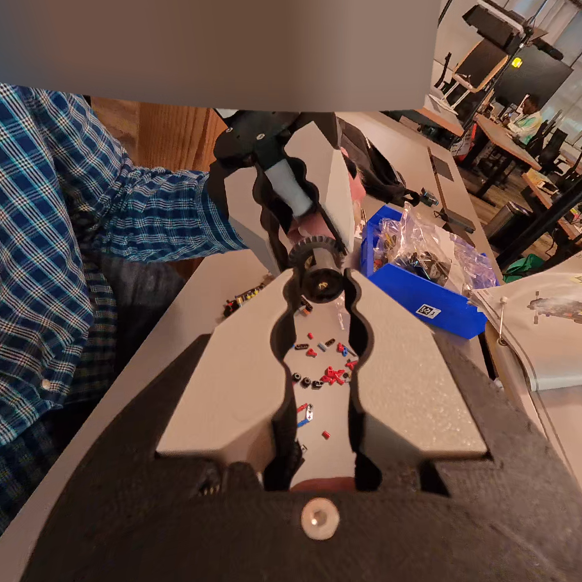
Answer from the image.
Is the point at (x=299, y=212) or is the point at (x=84, y=217) the farther one from the camera? Reply in plain English.
Farther: the point at (x=84, y=217)
I'd like the distance from the camera to the point at (x=321, y=320). Reply in plain English.
531 mm or so.
What depth does the camera see the point at (x=309, y=407) at? Reply in plain English.
It's 415 mm away.
Who's farther from the camera here, the point at (x=499, y=129) or the point at (x=225, y=135)? Reply in plain English.
The point at (x=499, y=129) lies farther out.
From the camera, how far is the point at (x=5, y=369)? Reply in plain English.
The point at (x=5, y=369) sits about 281 mm away.
So how far is the point at (x=84, y=217) from the point at (x=225, y=135)? Reply in plain English.
Approximately 253 mm.
Can you estimate how far the point at (x=321, y=320) is from the point at (x=499, y=129)? Reply in plain English.
Approximately 5272 mm.
